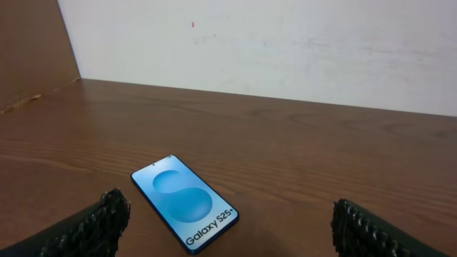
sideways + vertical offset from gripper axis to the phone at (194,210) 4.3 centimeters to the left, 14.1 centimeters down
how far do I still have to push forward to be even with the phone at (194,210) 13.8 centimeters
